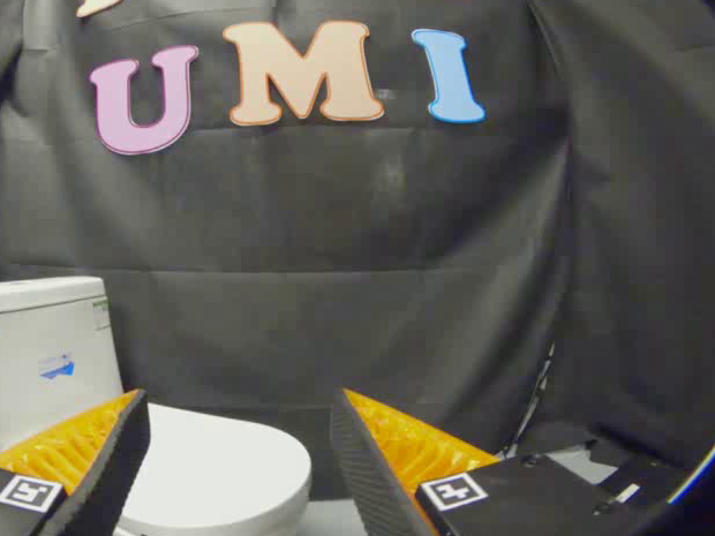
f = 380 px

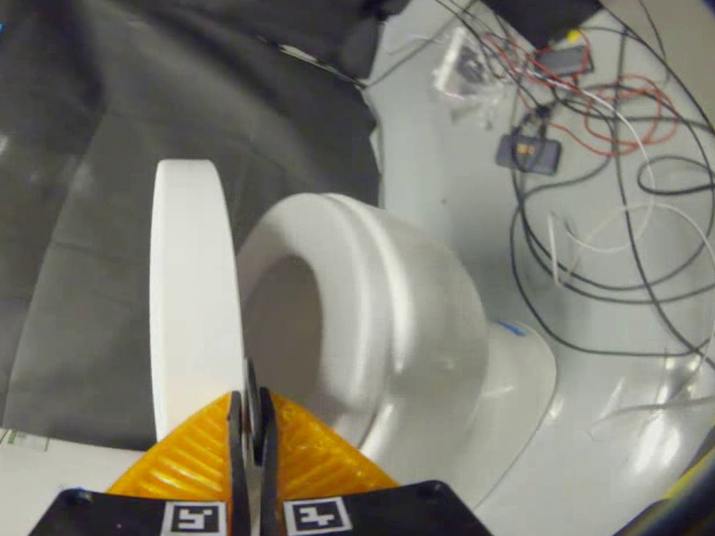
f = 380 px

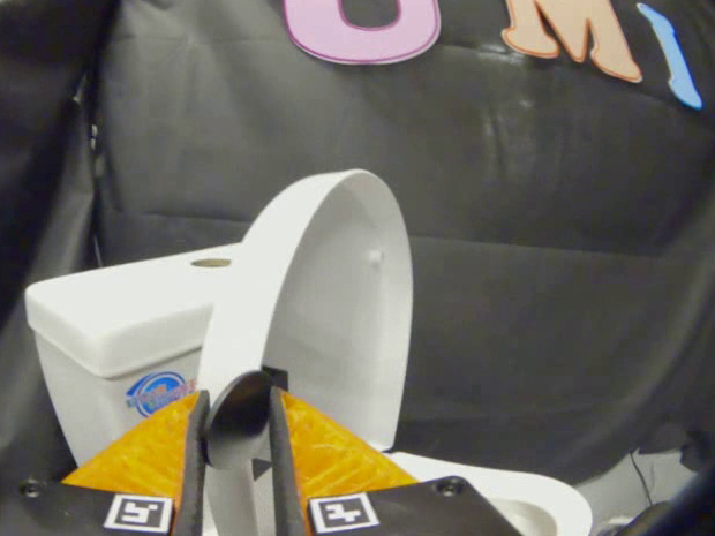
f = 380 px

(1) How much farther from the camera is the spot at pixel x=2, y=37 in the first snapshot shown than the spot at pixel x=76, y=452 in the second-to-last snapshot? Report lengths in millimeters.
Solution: 136 millimetres
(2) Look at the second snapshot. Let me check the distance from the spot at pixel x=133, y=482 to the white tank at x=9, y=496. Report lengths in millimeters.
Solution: 404 millimetres
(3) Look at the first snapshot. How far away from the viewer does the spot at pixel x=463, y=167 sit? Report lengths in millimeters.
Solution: 857 millimetres
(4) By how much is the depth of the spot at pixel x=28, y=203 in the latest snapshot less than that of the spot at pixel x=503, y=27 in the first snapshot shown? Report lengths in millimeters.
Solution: 429 millimetres
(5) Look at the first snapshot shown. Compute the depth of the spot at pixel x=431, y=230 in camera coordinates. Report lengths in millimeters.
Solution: 877 millimetres
